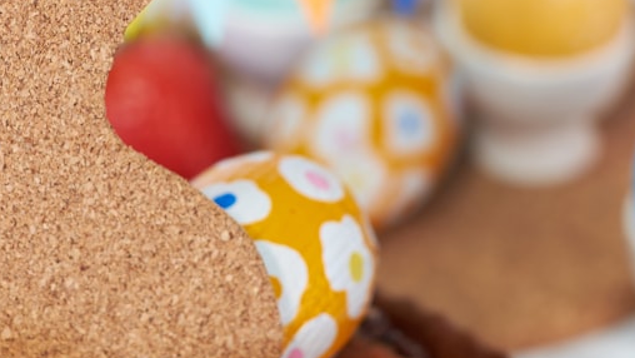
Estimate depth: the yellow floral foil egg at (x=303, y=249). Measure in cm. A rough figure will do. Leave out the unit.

45

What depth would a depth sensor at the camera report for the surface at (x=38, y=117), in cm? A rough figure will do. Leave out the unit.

43

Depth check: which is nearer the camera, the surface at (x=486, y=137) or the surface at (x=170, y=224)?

surface at (x=170, y=224)

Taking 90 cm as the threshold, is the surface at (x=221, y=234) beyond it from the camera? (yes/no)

no

